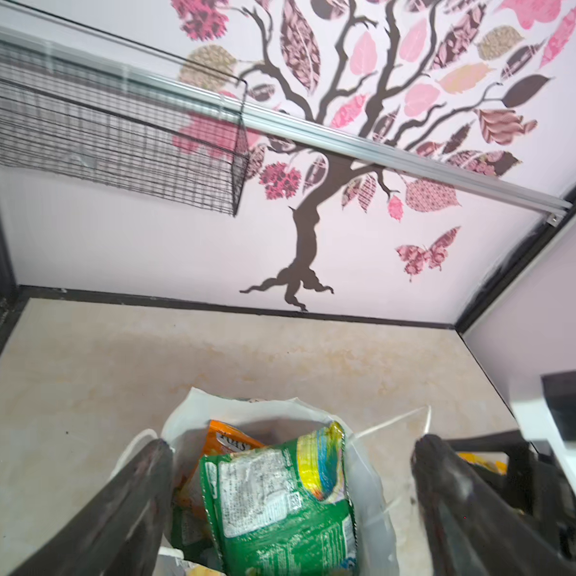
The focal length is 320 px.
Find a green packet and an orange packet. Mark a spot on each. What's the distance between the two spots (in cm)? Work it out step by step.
Green packet: pixel (275, 495), depth ≈ 29.9 cm
Orange packet: pixel (227, 440), depth ≈ 35.5 cm
Offset in the image plane ≈ 5.9 cm
Depth offset = 35.5 − 29.9 = 5.6 cm
Straight-line distance = √(offset in the image plane² + depth offset²) = √(5.9² + 5.6²) = 8.1 cm
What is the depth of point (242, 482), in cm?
30.3
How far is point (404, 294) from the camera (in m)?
0.94
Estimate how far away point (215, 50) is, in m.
0.47
